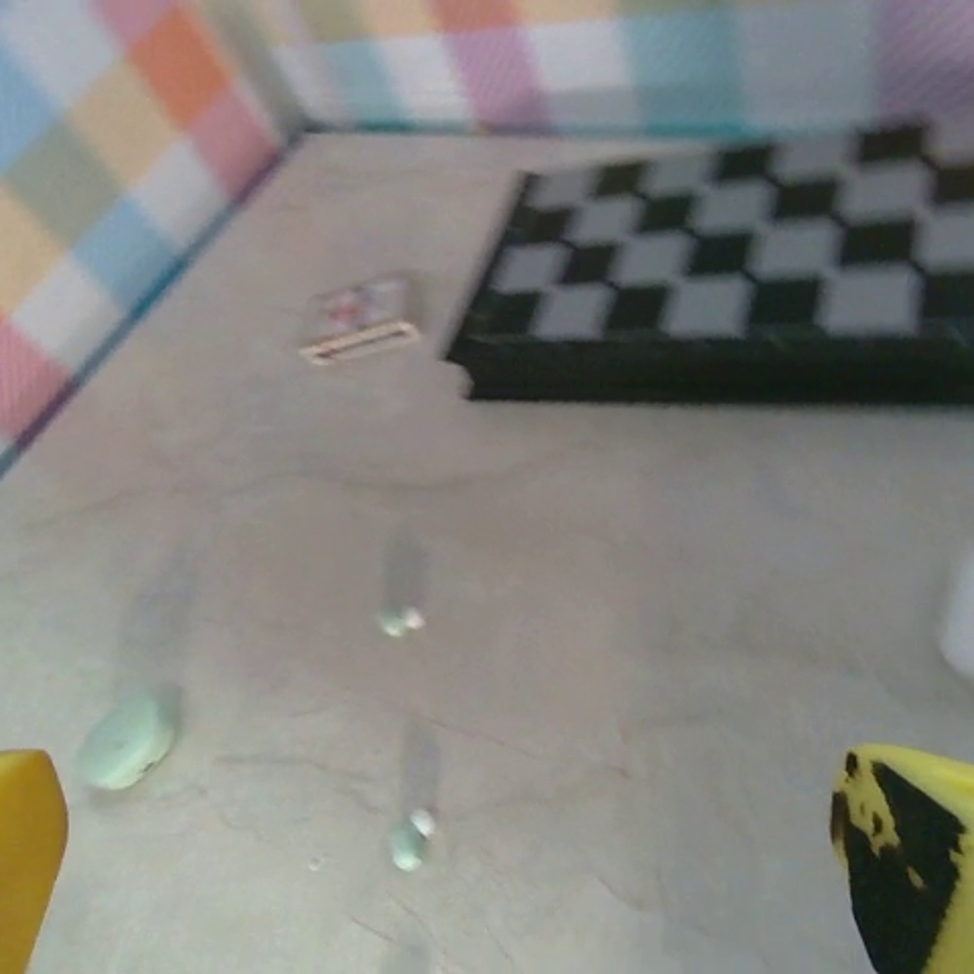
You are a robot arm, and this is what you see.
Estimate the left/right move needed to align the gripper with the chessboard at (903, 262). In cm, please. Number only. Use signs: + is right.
23.4
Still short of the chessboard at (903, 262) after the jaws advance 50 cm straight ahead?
Nope.
